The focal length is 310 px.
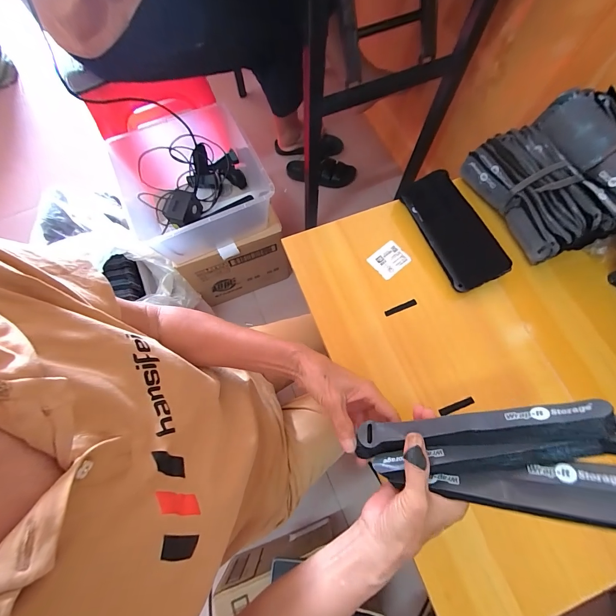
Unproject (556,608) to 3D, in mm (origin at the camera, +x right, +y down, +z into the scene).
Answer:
(295, 357, 369)

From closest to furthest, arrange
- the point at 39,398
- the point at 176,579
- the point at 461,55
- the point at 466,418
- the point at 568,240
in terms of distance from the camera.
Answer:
the point at 39,398
the point at 176,579
the point at 466,418
the point at 568,240
the point at 461,55

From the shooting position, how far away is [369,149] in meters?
1.342

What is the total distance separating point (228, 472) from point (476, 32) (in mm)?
871

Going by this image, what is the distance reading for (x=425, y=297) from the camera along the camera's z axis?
1.632 feet

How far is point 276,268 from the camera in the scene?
0.966m

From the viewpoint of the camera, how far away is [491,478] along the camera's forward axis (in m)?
0.262

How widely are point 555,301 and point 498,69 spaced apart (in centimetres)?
61.6

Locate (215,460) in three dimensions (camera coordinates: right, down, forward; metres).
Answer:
(-0.087, 0.143, 0.292)

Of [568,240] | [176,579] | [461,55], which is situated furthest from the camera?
[461,55]

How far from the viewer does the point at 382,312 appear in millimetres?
493

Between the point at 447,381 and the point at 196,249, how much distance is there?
0.598 metres

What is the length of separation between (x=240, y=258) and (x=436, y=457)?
2.279 ft

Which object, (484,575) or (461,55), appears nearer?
(484,575)

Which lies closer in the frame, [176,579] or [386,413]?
[176,579]

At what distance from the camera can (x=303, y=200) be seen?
3.981 ft

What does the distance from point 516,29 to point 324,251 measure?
69.1 centimetres

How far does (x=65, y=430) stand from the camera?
17.2cm

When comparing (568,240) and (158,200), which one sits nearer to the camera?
(568,240)

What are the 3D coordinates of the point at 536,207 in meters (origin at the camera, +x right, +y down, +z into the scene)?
(0.337, -0.149, 0.458)

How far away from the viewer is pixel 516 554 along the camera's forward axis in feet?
1.286

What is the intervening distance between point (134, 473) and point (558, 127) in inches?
28.81

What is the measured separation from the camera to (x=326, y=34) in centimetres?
85.0
